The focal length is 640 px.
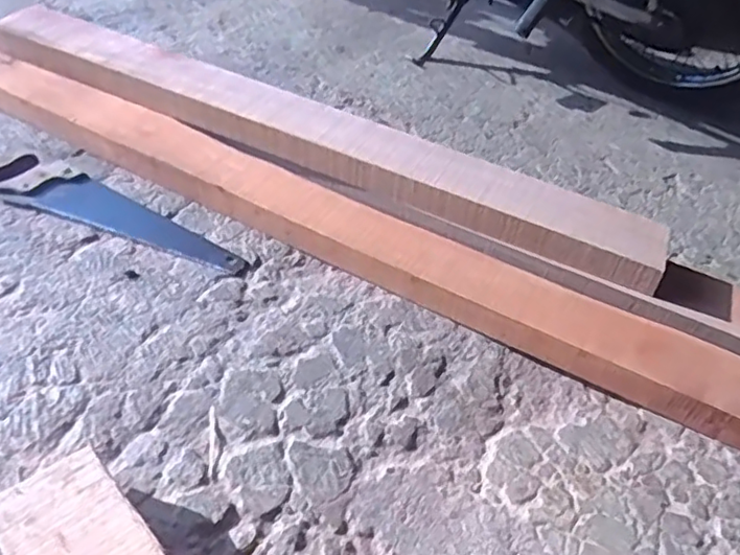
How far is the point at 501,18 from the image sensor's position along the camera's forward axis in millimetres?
1779

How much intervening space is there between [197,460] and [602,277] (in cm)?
66.1

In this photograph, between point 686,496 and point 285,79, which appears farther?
point 285,79

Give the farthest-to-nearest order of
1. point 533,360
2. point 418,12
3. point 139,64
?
1. point 418,12
2. point 139,64
3. point 533,360

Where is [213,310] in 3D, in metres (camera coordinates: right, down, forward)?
(-0.242, 0.052, 1.014)

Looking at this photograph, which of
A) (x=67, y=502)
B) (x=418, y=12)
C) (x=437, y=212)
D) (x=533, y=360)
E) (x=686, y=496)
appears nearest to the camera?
(x=67, y=502)

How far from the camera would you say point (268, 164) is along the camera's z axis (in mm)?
1182

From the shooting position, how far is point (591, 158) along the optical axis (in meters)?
1.362

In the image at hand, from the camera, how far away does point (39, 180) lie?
1.166 m

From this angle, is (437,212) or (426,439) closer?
(426,439)

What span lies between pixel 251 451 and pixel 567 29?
49.36 inches

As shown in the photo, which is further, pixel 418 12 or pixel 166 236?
pixel 418 12

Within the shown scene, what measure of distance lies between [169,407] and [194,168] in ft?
1.702

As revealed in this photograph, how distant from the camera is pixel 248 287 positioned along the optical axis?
1.050 meters

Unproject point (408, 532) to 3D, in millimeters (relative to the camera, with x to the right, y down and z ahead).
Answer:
(48, 313, 789)

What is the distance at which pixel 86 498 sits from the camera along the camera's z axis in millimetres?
717

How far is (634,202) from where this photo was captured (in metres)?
1.305

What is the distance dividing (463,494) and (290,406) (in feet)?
0.865

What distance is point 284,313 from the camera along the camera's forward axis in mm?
1027

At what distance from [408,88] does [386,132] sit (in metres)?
0.388

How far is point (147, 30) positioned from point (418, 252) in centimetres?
102.9

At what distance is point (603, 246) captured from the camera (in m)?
0.990

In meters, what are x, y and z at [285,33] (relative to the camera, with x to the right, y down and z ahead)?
(-0.217, -0.633, 1.671)
